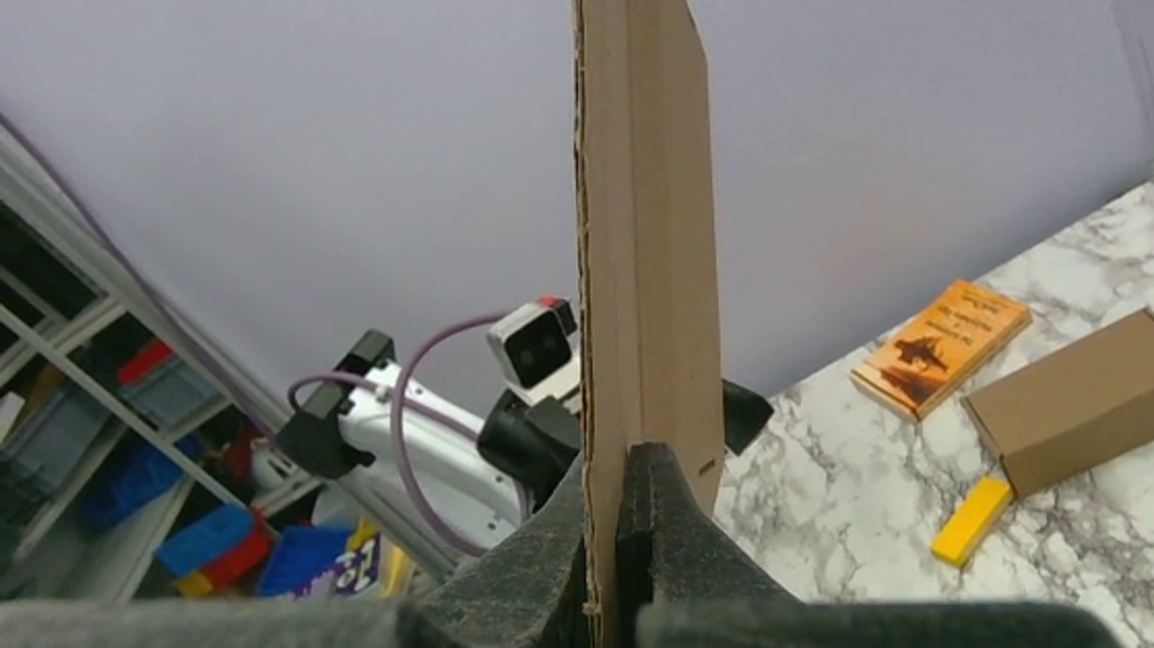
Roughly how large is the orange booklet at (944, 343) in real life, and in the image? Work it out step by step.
Physical span: about 17.6 cm
Edges: (880, 400), (1000, 296)
Apparent span = sqrt((1000 - 880)^2 + (400 - 296)^2) = 159 px
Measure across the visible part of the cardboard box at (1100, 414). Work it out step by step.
Physical span: about 10.8 cm
Edges: (1068, 344), (1119, 454)
Apparent span = sqrt((1119 - 1068)^2 + (454 - 344)^2) = 121 px
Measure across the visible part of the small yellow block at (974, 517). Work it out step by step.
Physical span: about 8.8 cm
Edges: (944, 559), (1001, 481)
Apparent span = sqrt((1001 - 944)^2 + (559 - 481)^2) = 97 px
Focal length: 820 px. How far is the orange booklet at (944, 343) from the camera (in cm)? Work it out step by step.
Distance from the camera = focal length * physical span / apparent span = 820 * 17.6 / 159 = 90.8 cm
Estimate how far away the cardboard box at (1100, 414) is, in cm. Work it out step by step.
Distance from the camera = focal length * physical span / apparent span = 820 * 10.8 / 121 = 73.2 cm
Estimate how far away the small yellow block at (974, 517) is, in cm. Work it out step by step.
Distance from the camera = focal length * physical span / apparent span = 820 * 8.8 / 97 = 74.4 cm
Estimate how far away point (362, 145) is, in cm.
82.9
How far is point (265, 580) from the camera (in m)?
2.336
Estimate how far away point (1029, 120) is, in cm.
91.9
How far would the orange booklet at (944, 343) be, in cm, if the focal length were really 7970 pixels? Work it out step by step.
Distance from the camera = focal length * physical span / apparent span = 7970 * 17.6 / 159 = 882.2 cm
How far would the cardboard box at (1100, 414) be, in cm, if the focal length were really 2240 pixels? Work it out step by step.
Distance from the camera = focal length * physical span / apparent span = 2240 * 10.8 / 121 = 199.9 cm
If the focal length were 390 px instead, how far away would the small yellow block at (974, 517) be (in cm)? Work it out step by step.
Distance from the camera = focal length * physical span / apparent span = 390 * 8.8 / 97 = 35.4 cm
